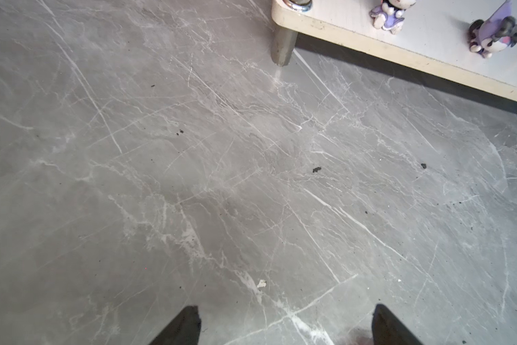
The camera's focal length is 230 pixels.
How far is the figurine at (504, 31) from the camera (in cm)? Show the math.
Physical size ≈ 3.9 cm
Edge pixels: (492, 14), (514, 45)
Apparent size = sqrt((514 - 492)^2 + (45 - 14)^2) = 38 px
Depth = focal length * physical size / apparent size = 230 * 3.9 / 38 = 23.6 cm
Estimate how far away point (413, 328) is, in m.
0.213
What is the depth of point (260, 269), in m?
0.194
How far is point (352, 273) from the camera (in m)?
0.214
